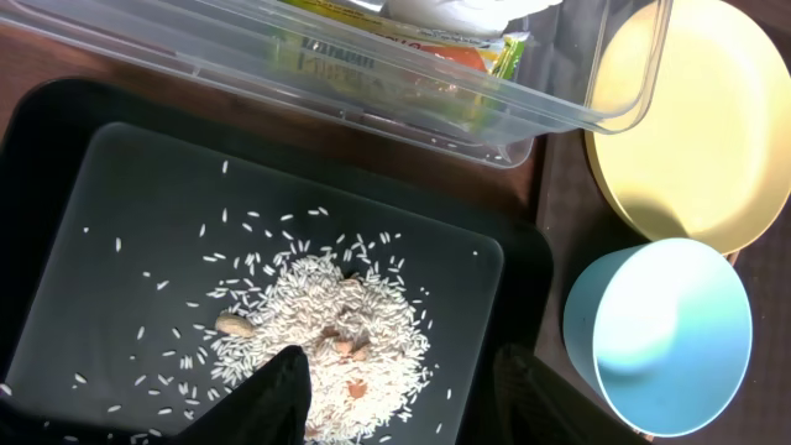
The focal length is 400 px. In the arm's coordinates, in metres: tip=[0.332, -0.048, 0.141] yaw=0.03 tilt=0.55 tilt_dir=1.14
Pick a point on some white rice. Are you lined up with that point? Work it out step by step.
White rice: at (324, 324)
Spot straight below the gripper: (331, 287)
Offset right in the image: about -0.004 m
Offset up in the image: about -0.022 m
Image right, in the arm's axes = (cos(yaw), sin(yaw)) = (cos(0.03), sin(0.03)) = (1.000, 0.030)
Image up, in the arm's axes = (-sin(yaw), cos(yaw)) = (-0.030, 1.000)
Move = offset right * image right + offset up * image up = -0.004 * (1.000, 0.030) + (-0.022) * (-0.030, 1.000) = (-0.003, -0.022) m
Goal = tip + move = (0.332, -0.048) + (-0.003, -0.022) = (0.329, -0.070) m
Length of the move = sqrt((-0.003)^2 + (-0.022)^2) = 0.022 m
Lined up (within 0.02 m)? 0.022 >= 0.02, so no
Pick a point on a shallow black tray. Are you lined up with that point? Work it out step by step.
Shallow black tray: at (99, 161)
Spot straight below the gripper: (331, 287)
Offset right in the image: about -0.122 m
Offset up in the image: about 0.068 m
Image right, in the arm's axes = (cos(yaw), sin(yaw)) = (cos(0.03), sin(0.03)) = (1.000, 0.030)
Image up, in the arm's axes = (-sin(yaw), cos(yaw)) = (-0.030, 1.000)
Move = offset right * image right + offset up * image up = -0.122 * (1.000, 0.030) + 0.068 * (-0.030, 1.000) = (-0.124, 0.064) m
Goal = tip + move = (0.332, -0.048) + (-0.124, 0.064) = (0.208, 0.016) m
Length of the move = sqrt((-0.124)^2 + 0.064^2) = 0.140 m
Lined up (within 0.02 m)? 0.140 >= 0.02, so no
